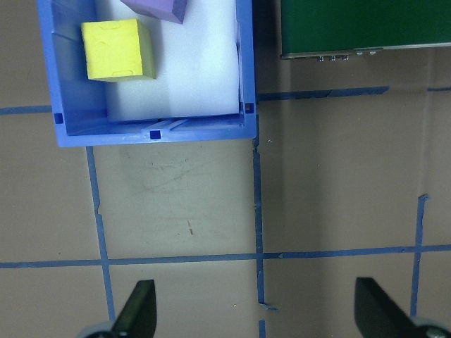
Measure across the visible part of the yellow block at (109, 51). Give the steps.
Physical size ≈ 7.7 cm
Endpoints: (85, 53), (152, 48)
Apparent size = √((152 − 85)² + (53 − 48)²) = 67 px
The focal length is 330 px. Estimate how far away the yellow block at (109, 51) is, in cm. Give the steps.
Depth = focal length × physical size ÷ apparent size = 330 × 7.7 ÷ 67 = 37.9 cm
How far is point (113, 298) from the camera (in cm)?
52.8
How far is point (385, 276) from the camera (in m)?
0.50
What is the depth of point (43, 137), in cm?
46.9
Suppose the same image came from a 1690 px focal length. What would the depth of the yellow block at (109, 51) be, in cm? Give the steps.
Depth = focal length × physical size ÷ apparent size = 1690 × 7.7 ÷ 67 = 194.2 cm
